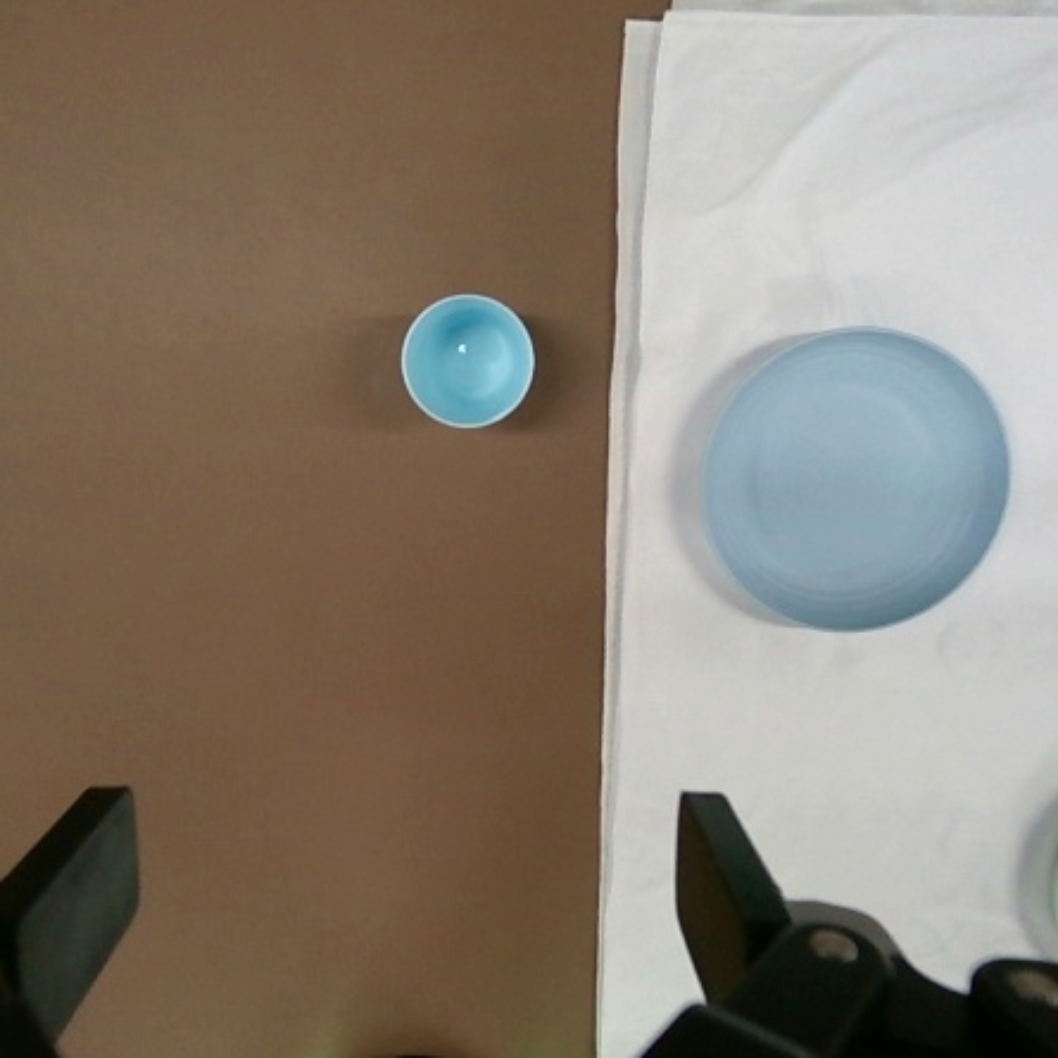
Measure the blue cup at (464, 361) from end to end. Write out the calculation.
True size ≈ 8.1 cm
Edge pixels: (402, 361), (533, 361)
Apparent size = 533 - 402 = 131 px
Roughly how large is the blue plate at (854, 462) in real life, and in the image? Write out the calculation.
True size ≈ 19.9 cm
Edge pixels: (704, 479), (1009, 479)
Apparent size = 1009 - 704 = 305 px
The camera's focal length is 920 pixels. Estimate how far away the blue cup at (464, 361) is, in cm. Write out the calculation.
Distance = focal length × true size / apparent size = 920 × 8.1 / 131 = 56.9 cm
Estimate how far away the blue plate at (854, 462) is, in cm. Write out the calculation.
Distance = focal length × true size / apparent size = 920 × 19.9 / 305 = 60.0 cm
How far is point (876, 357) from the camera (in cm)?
59.8
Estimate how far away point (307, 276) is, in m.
0.615
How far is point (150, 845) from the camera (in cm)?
67.1
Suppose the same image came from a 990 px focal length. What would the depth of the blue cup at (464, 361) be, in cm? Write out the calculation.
Distance = focal length × true size / apparent size = 990 × 8.1 / 131 = 61.2 cm
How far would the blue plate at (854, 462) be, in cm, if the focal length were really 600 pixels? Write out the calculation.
Distance = focal length × true size / apparent size = 600 × 19.9 / 305 = 39.1 cm
